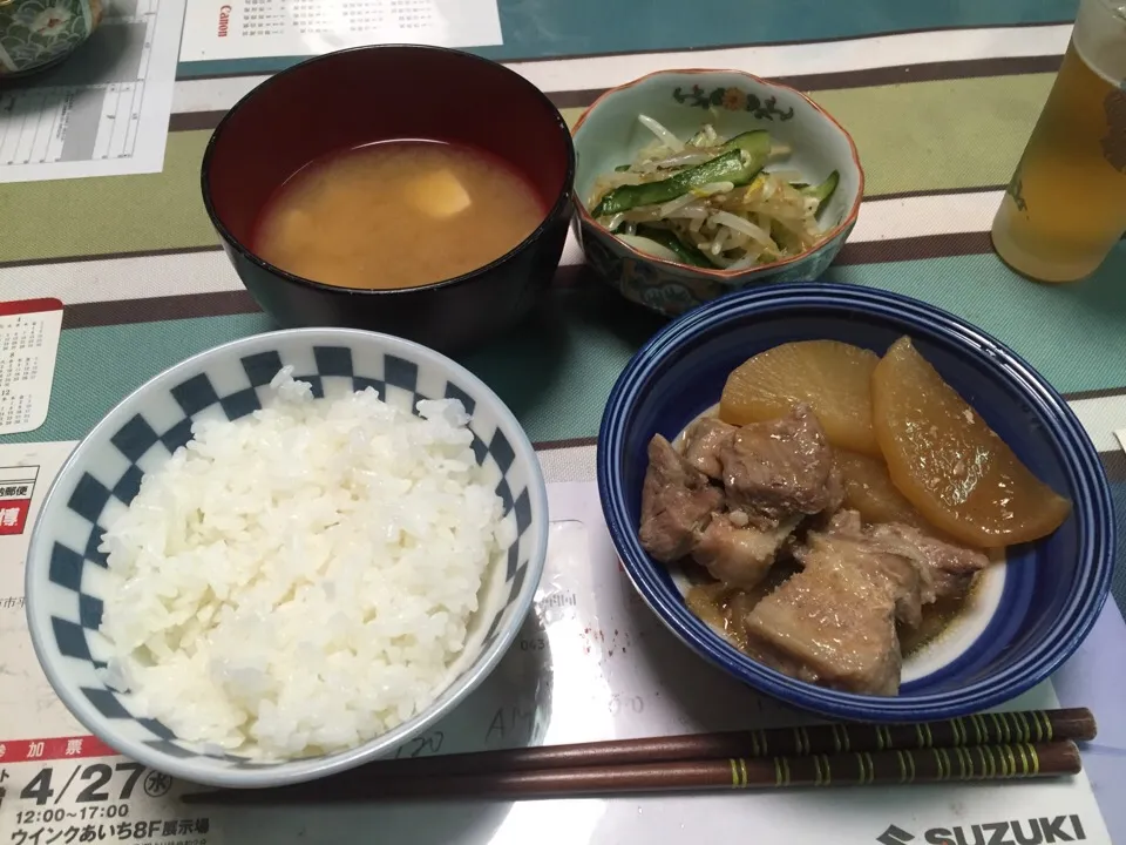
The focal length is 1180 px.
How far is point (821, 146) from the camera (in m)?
0.388
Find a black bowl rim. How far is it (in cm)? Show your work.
Pixel: (432, 286)
Edge pixels: (199, 184), (572, 170)
Apparent size = √((572 − 199)² + (184 − 170)²) = 373 px
True size ≈ 9.9 cm
Depth = focal length × true size / apparent size = 1180 × 9.9 / 373 = 31.3 cm
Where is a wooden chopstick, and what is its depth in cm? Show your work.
Pixel: (683, 775)
Edge pixels: (183, 796), (1077, 761)
Apparent size = √((1077 − 183)² + (796 − 761)²) = 895 px
True size ≈ 21.4 cm
Depth = focal length × true size / apparent size = 1180 × 21.4 / 895 = 28.2 cm
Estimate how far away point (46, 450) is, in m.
0.349
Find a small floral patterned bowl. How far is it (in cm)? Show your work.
Pixel: (728, 120)
Edge pixels: (576, 197), (855, 150)
Apparent size = √((855 − 576)² + (197 − 150)²) = 283 px
True size ≈ 9.4 cm
Depth = focal length × true size / apparent size = 1180 × 9.4 / 283 = 39.2 cm
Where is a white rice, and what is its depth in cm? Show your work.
Pixel: (302, 572)
Edge pixels: (129, 691), (470, 452)
Apparent size = √((470 − 129)² + (691 − 452)²) = 416 px
True size ≈ 9.9 cm
Depth = focal length × true size / apparent size = 1180 × 9.9 / 416 = 28.1 cm
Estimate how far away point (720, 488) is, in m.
0.311
